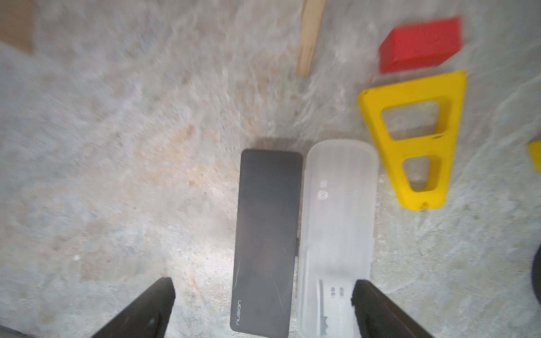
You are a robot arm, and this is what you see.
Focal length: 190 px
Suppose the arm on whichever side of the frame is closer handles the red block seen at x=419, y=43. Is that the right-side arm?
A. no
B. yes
B. yes
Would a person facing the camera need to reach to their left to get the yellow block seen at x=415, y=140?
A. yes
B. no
A. yes
